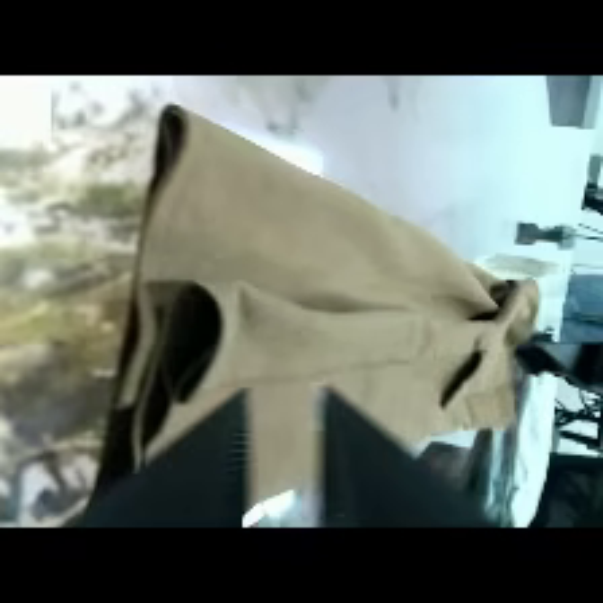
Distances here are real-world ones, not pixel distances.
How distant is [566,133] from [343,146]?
588 mm

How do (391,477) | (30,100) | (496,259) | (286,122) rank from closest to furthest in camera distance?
1. (391,477)
2. (30,100)
3. (286,122)
4. (496,259)

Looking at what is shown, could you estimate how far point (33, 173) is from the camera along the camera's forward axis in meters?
0.22

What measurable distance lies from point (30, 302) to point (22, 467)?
0.06m

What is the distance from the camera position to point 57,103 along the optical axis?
8.79 inches

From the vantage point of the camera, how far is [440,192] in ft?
1.72

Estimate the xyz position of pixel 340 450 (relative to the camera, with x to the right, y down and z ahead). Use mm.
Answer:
(14, 33, 153)

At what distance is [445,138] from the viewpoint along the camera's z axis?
51.3cm

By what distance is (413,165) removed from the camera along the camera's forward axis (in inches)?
18.60

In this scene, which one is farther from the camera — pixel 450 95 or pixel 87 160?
pixel 450 95

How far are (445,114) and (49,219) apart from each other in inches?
14.47

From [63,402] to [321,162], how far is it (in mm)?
201

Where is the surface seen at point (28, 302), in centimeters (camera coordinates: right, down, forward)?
(-8.9, -0.3, 22.8)

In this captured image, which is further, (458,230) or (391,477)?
(458,230)

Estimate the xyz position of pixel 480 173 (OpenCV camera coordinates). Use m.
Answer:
(0.184, -0.128, 0.598)

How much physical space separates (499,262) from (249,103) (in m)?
0.46

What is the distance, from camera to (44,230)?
0.23 meters

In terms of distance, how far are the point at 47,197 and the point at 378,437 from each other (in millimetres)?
147

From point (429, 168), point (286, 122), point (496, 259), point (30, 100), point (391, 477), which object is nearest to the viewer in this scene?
point (391, 477)

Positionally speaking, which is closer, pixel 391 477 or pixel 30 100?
pixel 391 477

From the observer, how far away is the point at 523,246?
76.9 centimetres

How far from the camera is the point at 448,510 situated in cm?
12.1

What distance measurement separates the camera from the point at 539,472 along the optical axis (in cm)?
109.0
